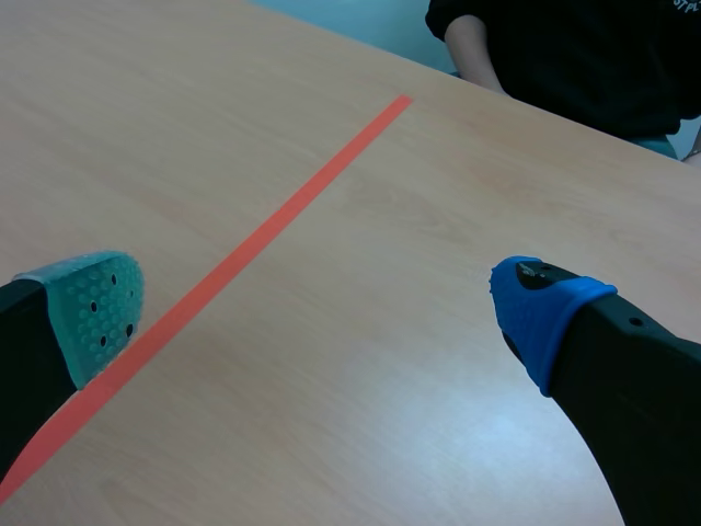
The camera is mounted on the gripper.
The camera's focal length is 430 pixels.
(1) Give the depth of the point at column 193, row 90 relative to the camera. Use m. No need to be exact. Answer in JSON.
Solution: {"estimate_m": 0.54}
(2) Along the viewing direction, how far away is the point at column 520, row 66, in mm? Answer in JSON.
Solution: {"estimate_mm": 724}
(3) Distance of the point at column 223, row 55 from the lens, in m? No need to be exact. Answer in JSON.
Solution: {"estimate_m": 0.60}
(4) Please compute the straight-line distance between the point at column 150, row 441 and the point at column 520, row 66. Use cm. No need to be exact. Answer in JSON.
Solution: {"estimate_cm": 76}
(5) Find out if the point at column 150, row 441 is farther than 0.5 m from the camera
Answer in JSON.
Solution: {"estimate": false}
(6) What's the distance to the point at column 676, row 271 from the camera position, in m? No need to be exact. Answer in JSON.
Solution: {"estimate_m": 0.43}
